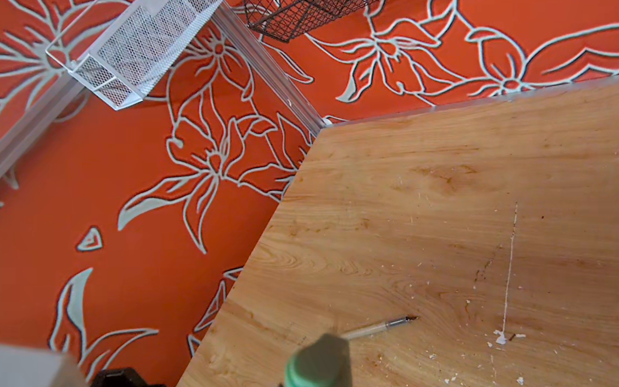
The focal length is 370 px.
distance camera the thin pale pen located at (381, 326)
19.4 inches
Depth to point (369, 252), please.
23.4 inches
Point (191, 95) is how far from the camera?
31.6 inches
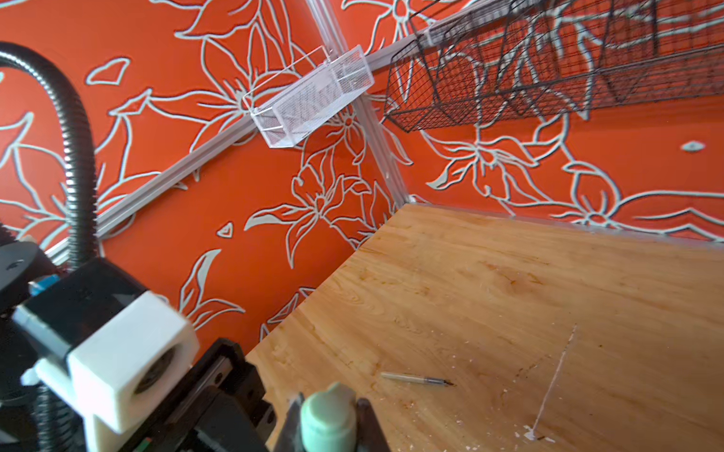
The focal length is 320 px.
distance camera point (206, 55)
26.1 inches
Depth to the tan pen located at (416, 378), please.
20.7 inches
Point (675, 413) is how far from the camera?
14.8 inches
